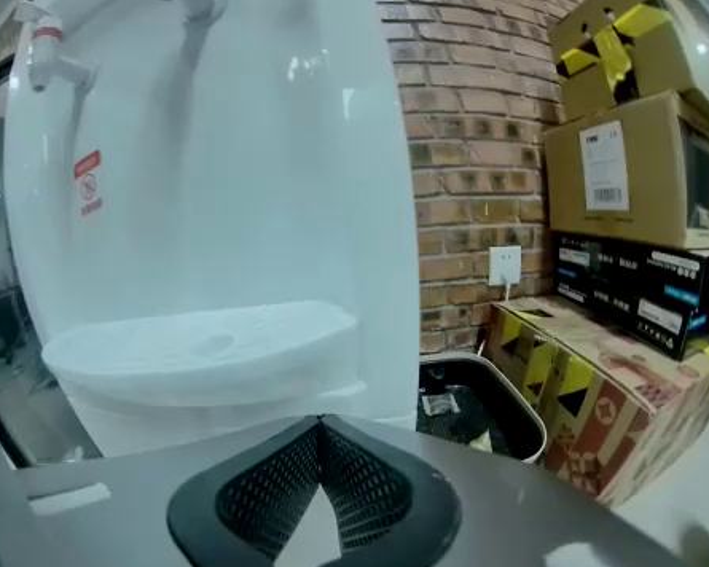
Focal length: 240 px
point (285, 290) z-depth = 13 cm.
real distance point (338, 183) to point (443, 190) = 54 cm.
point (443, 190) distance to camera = 56 cm.
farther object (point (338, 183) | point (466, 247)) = Point (466, 247).
